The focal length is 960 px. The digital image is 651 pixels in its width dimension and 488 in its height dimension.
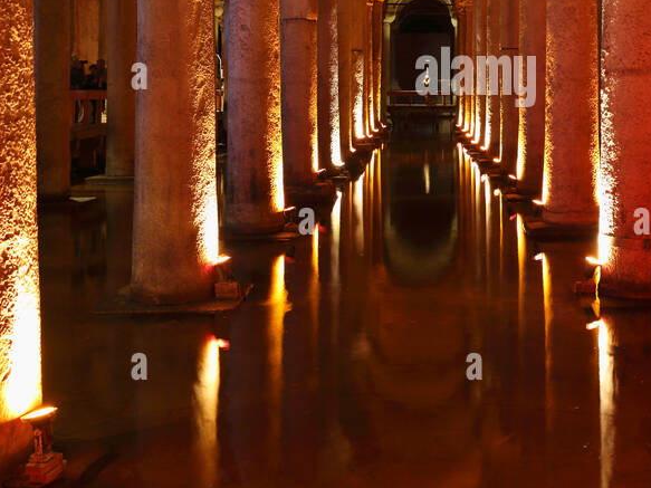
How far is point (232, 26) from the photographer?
10.9m

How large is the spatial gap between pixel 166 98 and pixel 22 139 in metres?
3.20

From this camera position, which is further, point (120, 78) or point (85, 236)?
point (120, 78)

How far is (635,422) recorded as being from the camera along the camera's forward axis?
5044 millimetres

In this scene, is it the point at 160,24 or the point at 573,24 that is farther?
the point at 573,24

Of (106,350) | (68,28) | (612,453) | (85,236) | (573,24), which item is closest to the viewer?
(612,453)

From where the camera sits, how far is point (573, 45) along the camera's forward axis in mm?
9939

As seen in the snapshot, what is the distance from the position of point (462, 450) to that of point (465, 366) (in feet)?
4.94

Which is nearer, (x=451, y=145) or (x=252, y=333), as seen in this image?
(x=252, y=333)

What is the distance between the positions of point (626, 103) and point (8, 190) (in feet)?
16.4

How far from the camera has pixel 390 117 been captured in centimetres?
4997

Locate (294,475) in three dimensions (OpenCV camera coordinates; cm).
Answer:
(-12, 104, 456)

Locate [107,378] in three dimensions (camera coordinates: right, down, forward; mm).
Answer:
(-1322, 810, 6370)

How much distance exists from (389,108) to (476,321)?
45.5m

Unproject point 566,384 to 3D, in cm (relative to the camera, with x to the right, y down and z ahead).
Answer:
(145, 85, 576)

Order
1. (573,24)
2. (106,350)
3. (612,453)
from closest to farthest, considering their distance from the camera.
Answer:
1. (612,453)
2. (106,350)
3. (573,24)

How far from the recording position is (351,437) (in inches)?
198

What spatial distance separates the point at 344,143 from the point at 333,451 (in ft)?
57.7

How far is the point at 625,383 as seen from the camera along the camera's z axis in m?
5.73

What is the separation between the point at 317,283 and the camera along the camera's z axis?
921cm

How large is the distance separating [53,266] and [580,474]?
7304mm

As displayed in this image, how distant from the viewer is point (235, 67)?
11008 mm

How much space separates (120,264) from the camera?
10.5 m
